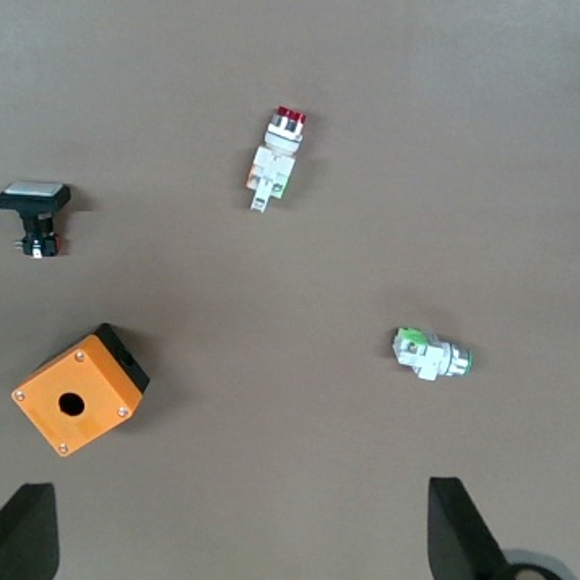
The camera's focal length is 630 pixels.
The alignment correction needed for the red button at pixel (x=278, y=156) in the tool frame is 0 cm to the right and 11 cm up.
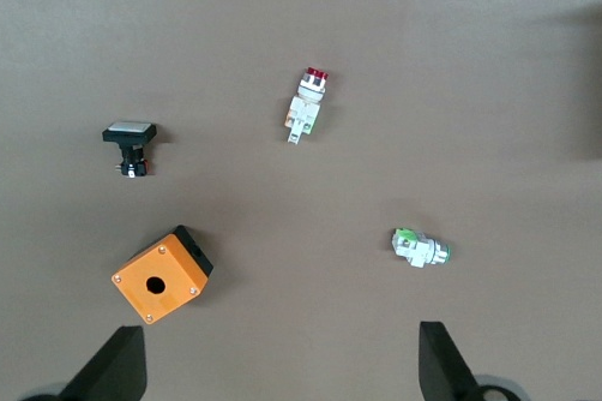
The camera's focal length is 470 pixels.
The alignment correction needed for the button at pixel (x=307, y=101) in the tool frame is 0 cm to the right and 9 cm up.
